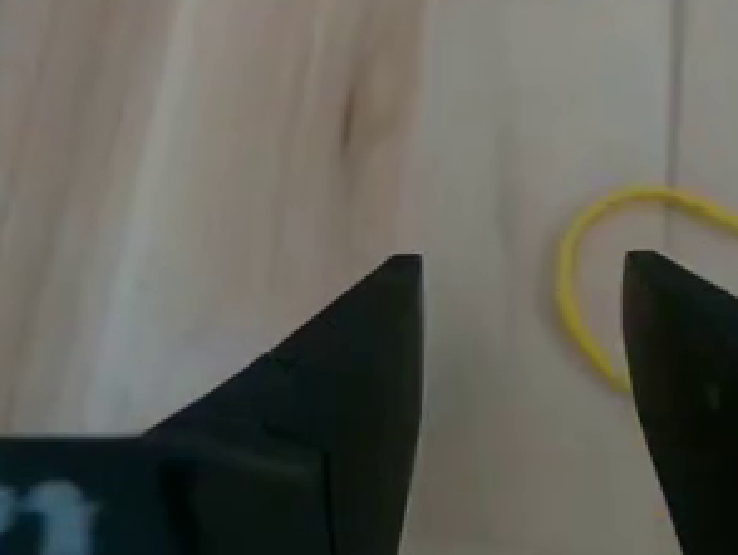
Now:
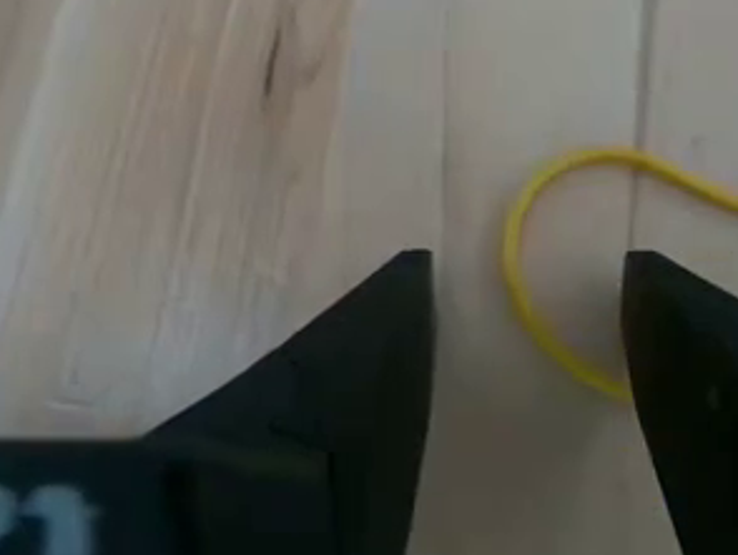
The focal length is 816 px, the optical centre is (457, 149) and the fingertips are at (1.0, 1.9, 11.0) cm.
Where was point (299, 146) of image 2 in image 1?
[377, 193]
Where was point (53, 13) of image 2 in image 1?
[156, 81]
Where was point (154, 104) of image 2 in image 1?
[247, 157]
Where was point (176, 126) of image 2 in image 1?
[268, 177]
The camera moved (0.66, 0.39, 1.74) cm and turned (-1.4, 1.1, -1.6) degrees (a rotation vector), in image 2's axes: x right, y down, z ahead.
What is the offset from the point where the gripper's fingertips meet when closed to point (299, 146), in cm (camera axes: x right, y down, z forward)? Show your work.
In image 1: (377, 193)
Lens distortion: small
Without the rotation = (377, 193) rotated by (1.4, -1.1, 1.6) degrees = (360, 171)
Parallax in x = 360 - 299 = 61 px
Pixels from centre = 360 - 457 = -97 px
Depth = (focal length * move right - pixels from centre * move ahead) / parallax = (816 * 0.66 - (-97) * 1.74) / 61 = (538.56 - (-168.78)) / 61 = 707.34 / 61 = 11.6 cm
Right of the camera = (x - centre x) * depth / focal length = (299 - 457) * 11.6 / 816 = -2.2 cm
Down from the camera = (y - centre y) * depth / focal length = (146 - 149) * 11.6 / 816 = 0.0 cm
From the fingertips = (right, down, depth) - fingertips = (-2.2, 0.0, 11.6) - (1.0, 1.9, 11.0) = (-3.2, -1.9, 0.6) cm
If I closed now, would that point be between the fingertips? maybe
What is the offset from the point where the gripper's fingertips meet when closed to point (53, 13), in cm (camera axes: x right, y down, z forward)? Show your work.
In image 1: (156, 81)
Lens distortion: small
Without the rotation = (156, 81) rotated by (1.4, -1.1, 1.6) degrees = (140, 52)
Parallax in x = 140 - 53 = 87 px
Pixels from centre = 140 - 457 = -317 px
Depth = (focal length * move right - pixels from centre * move ahead) / parallax = (816 * 0.66 - (-317) * 1.74) / 87 = (538.56 - (-551.58)) / 87 = 1090.14 / 87 = 12.5 cm
Right of the camera = (x - centre x) * depth / focal length = (53 - 457) * 12.5 / 816 = -6.2 cm
Down from the camera = (y - centre y) * depth / focal length = (13 - 149) * 12.5 / 816 = -2.1 cm
From the fingertips = (right, down, depth) - fingertips = (-6.2, -2.1, 12.5) - (1.0, 1.9, 11.0) = (-7.2, -4.0, 1.5) cm
If I closed now, would that point be between the fingertips? no
